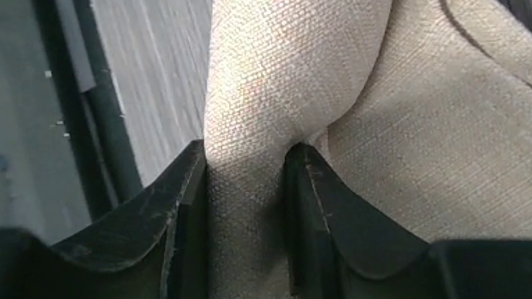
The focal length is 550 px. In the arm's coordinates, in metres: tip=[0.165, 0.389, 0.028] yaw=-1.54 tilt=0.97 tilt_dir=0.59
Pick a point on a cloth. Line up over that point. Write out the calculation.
Cloth: at (363, 42)
Where the gripper would land: (286, 151)
Error right in the picture ~ 0.036 m
Error up in the picture ~ 0.032 m
Picture right, in the arm's axes = (cos(yaw), sin(yaw)) = (cos(-1.54), sin(-1.54)) = (0.031, -1.000)
Picture up, in the arm's axes = (-sin(yaw), cos(yaw)) = (1.000, 0.031)
Move = error right * picture right + error up * picture up = 0.036 * (0.031, -1.000) + 0.032 * (1.000, 0.031) = (0.033, -0.035) m
Target = tip + move = (0.165, 0.389) + (0.033, -0.035) = (0.198, 0.354) m
Distance to move = sqrt(0.033**2 + (-0.035)**2) = 0.048 m
Lined up already (within 0.02 m)? 0.048 >= 0.02, so no
